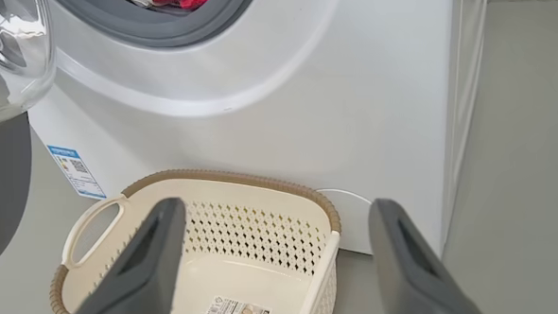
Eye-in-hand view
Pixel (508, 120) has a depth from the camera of 0.70 meters.
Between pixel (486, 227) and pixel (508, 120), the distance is 0.21 meters.
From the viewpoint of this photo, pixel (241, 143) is 0.51 meters away.
